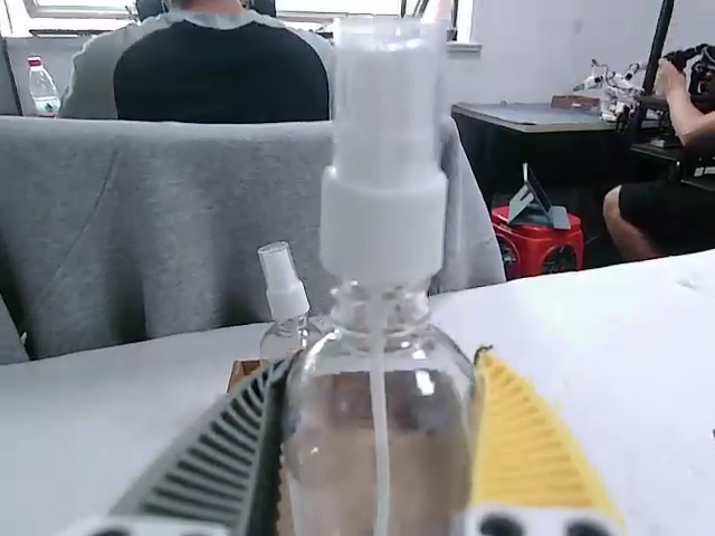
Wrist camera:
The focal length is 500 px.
Relative to the camera, pixel x=122, y=337 sits at a depth of forty-eight centimetres.
The camera sees pixel x=679, y=287 at a depth of sixty-five centimetres.
The bottle at x=380, y=429 and pixel x=690, y=388 sit about forty-six centimetres from each other.
Between pixel x=690, y=388 and the bottle at x=380, y=429, the greater distance from the camera belongs to pixel x=690, y=388.
Depth comparison of pixel x=226, y=50 and pixel x=240, y=323: the farther is pixel x=226, y=50.
From the viewpoint of this photo, pixel x=11, y=439 is thirty-nine centimetres away.
